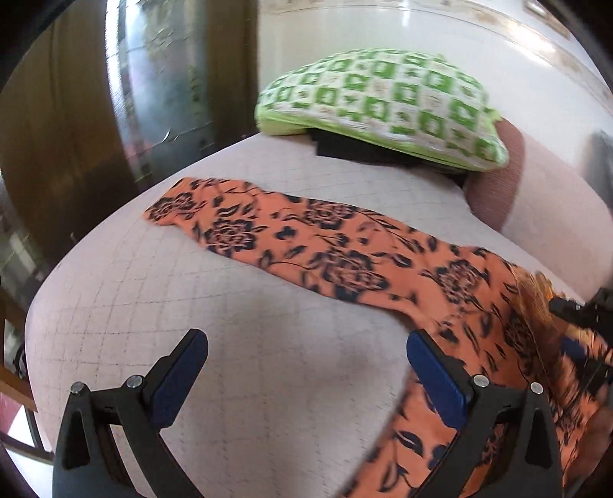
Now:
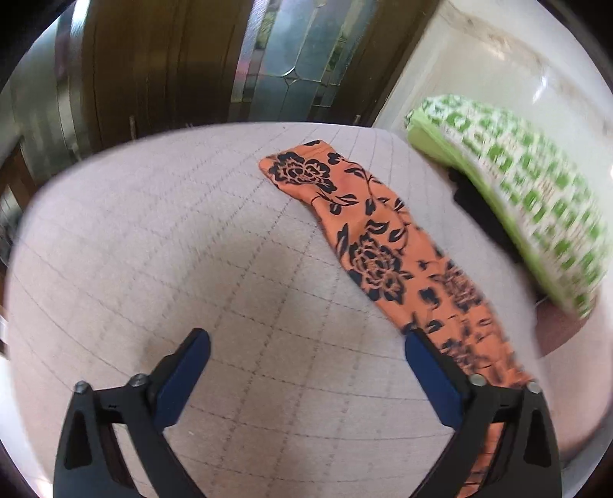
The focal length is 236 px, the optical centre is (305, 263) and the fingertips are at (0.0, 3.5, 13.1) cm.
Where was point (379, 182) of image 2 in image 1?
[227, 180]
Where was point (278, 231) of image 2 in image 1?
[161, 249]
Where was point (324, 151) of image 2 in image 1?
[187, 184]
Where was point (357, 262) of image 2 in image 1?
[212, 240]
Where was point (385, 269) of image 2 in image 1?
[238, 233]
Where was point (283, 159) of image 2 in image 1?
[158, 205]
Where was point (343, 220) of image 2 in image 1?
[195, 220]
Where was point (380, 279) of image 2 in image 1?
[231, 242]
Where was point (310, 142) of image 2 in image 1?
[176, 183]
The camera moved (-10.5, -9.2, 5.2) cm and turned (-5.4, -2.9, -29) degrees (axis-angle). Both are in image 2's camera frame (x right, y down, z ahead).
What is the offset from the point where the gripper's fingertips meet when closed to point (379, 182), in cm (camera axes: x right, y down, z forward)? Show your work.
In image 1: (227, 180)
Lens distortion: too large to triangulate
Depth by eye ≈ 27.0 cm
Right of the camera ≈ 9.2 cm
Down from the camera ≈ -9.9 cm
From the fingertips = (right, down, depth) - fingertips = (9.2, -9.9, 27.0) - (0.0, 3.5, 13.1) = (9.2, -13.4, 13.9) cm
If I closed now, would that point be between the fingertips? no
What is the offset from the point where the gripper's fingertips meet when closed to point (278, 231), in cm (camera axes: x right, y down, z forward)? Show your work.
In image 1: (161, 249)
Lens distortion: too large to triangulate
Depth by eye ≈ 19.1 cm
Right of the camera = (x - centre x) × depth / focal length = (278 - 305) × 19.1 / 236 = -2.2 cm
Down from the camera = (y - centre y) × depth / focal length = (231 - 263) × 19.1 / 236 = -2.6 cm
From the fingertips = (right, down, depth) - fingertips = (-2.2, -2.6, 19.1) - (0.0, 3.5, 13.1) = (-2.2, -6.1, 6.0) cm
If I closed now, would that point be between the fingertips? no
